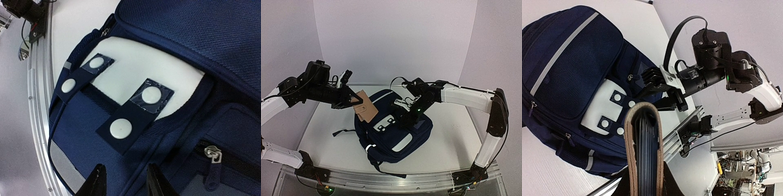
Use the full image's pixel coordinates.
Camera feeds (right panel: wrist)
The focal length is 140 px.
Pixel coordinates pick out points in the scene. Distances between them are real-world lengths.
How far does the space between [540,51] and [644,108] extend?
23.9cm

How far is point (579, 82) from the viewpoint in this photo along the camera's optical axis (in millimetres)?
237

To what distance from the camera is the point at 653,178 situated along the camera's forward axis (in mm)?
67

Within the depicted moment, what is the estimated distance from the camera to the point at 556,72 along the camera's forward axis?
208 millimetres

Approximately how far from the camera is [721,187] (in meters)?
2.109

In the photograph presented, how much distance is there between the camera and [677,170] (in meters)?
0.555

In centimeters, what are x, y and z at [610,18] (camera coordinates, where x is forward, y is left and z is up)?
(50.3, 16.1, 31.9)

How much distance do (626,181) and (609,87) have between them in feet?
0.788

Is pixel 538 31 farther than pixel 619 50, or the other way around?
pixel 619 50

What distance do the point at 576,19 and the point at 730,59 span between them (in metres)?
0.314

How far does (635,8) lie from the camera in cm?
63.2

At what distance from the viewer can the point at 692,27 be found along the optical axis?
69.0 centimetres

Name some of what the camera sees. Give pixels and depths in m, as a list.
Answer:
- bag (567, 69): 0.220 m
- notebook (644, 147): 0.066 m

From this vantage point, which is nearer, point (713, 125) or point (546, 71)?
point (546, 71)

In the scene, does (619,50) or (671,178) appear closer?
(671,178)

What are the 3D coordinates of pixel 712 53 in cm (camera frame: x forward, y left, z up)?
(21.5, -10.9, 7.2)

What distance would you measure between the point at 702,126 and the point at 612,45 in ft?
1.694

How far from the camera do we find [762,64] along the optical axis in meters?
0.503
